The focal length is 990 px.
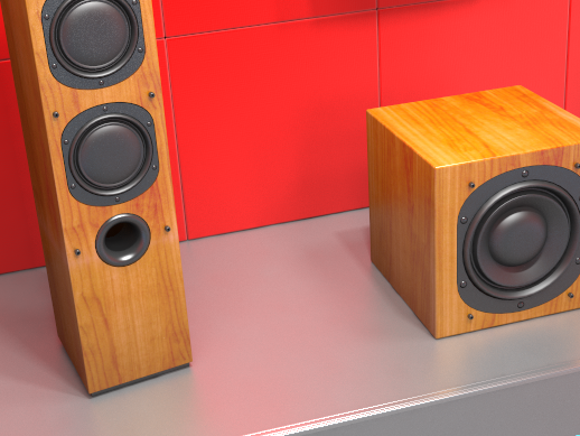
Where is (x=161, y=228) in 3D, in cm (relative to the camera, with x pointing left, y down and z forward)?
(23, 2, 176)

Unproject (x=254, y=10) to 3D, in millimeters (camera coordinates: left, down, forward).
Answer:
(79, -464, 2202)

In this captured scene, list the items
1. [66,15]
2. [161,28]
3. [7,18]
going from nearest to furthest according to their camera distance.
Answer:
[66,15] → [7,18] → [161,28]

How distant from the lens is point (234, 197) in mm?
2375

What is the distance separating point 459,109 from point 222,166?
23.3 inches

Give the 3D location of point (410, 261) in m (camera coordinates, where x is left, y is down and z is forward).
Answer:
(-0.24, 0.09, 1.99)

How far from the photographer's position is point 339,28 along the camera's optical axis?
2278 millimetres

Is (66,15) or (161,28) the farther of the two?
(161,28)

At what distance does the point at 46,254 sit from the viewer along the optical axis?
1.89 m

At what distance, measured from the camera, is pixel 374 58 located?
2.33 m

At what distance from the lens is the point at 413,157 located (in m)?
1.87

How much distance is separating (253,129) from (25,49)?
801mm

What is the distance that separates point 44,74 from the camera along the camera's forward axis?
1.56 metres

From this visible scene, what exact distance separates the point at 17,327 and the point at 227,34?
78 cm

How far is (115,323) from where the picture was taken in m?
1.79

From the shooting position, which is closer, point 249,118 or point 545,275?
point 545,275

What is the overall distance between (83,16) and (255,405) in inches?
29.1

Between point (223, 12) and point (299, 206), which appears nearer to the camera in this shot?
point (223, 12)

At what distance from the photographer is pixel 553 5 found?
7.92 ft

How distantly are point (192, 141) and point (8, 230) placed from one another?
0.46 m

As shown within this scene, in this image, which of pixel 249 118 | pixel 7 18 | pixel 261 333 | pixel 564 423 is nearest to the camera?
pixel 7 18

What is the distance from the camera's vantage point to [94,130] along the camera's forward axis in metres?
1.63

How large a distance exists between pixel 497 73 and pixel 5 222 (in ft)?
4.04
